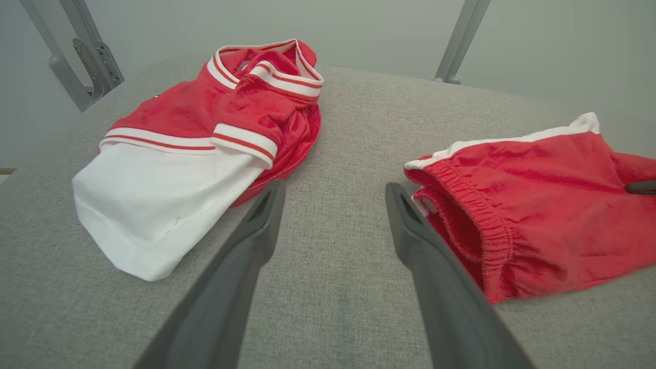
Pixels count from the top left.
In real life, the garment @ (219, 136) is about 275 mm long.
